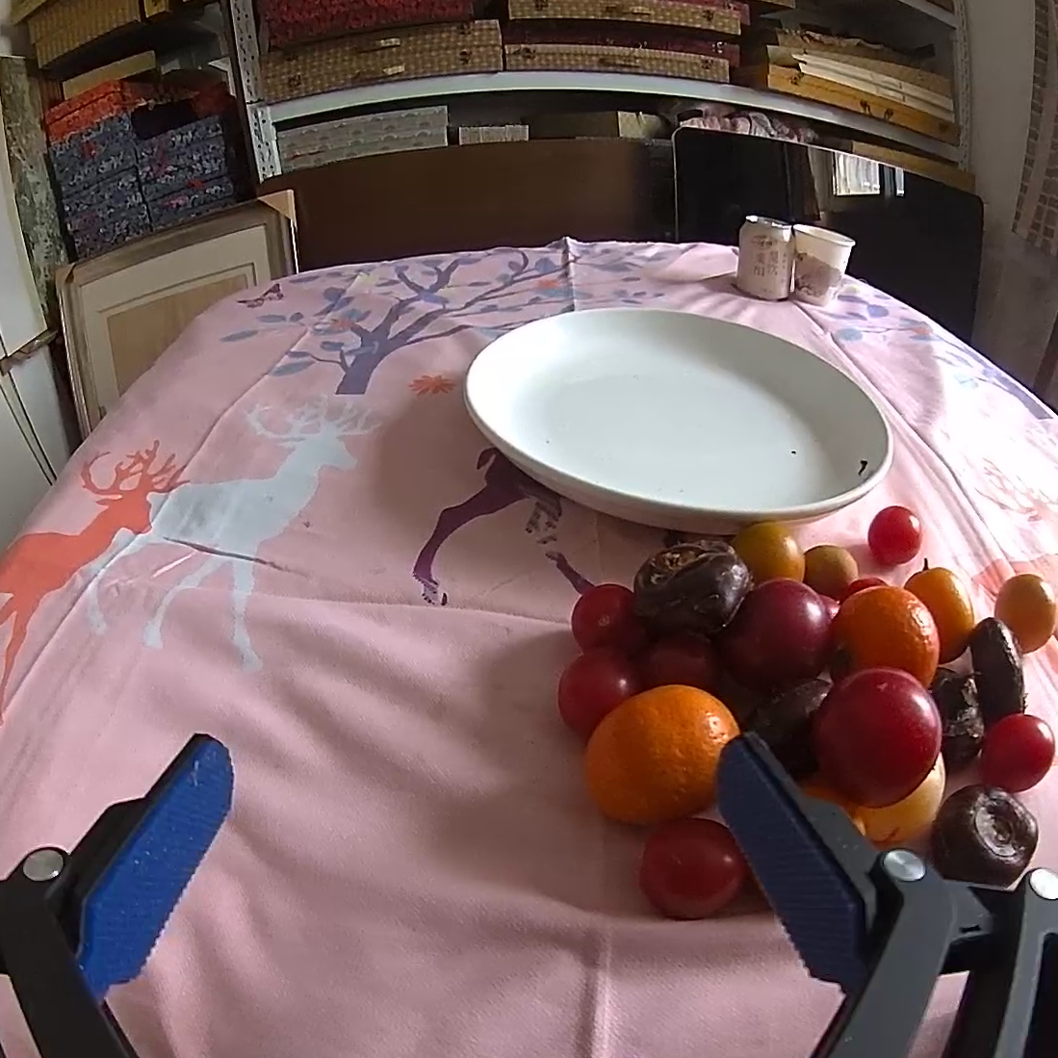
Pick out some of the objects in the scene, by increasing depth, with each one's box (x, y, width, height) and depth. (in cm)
1. red cherry tomato: [638, 818, 109, 101], 13.7 cm
2. orange fruit: [584, 684, 155, 141], 14.9 cm
3. orange fruit: [831, 585, 109, 102], 15.9 cm
4. red cherry tomato: [637, 633, 81, 59], 18.6 cm
5. orange fruit: [904, 564, 73, 99], 18.6 cm
6. red cherry tomato: [557, 649, 84, 89], 19.0 cm
7. red cherry tomato: [571, 583, 76, 70], 20.7 cm
8. orange fruit: [732, 522, 73, 61], 21.7 cm
9. orange fruit: [803, 544, 56, 56], 22.1 cm
10. red cherry tomato: [867, 505, 55, 61], 23.6 cm
11. white oval plate: [465, 309, 427, 224], 34.3 cm
12. white paper cup: [792, 224, 63, 82], 49.7 cm

